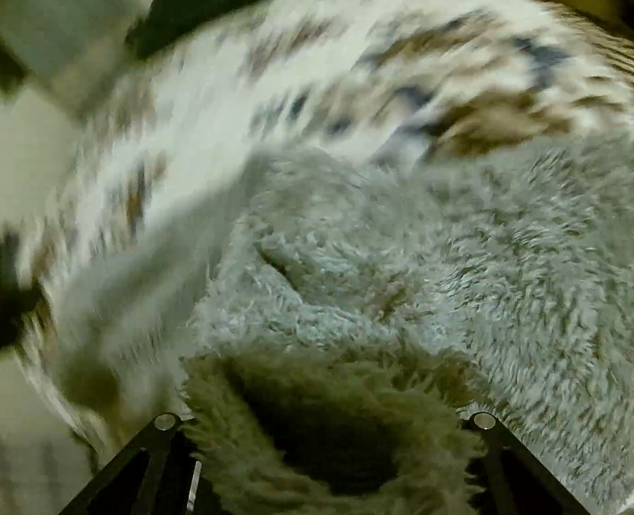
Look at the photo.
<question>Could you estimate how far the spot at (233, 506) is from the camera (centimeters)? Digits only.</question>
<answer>4.2</answer>
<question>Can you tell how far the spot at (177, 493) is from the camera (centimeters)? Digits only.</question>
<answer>4.7</answer>
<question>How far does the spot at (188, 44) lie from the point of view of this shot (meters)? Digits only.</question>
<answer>0.219</answer>
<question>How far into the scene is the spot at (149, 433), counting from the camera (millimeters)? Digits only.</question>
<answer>58</answer>
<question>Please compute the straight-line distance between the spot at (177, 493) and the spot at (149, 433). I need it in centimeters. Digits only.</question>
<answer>1.9</answer>
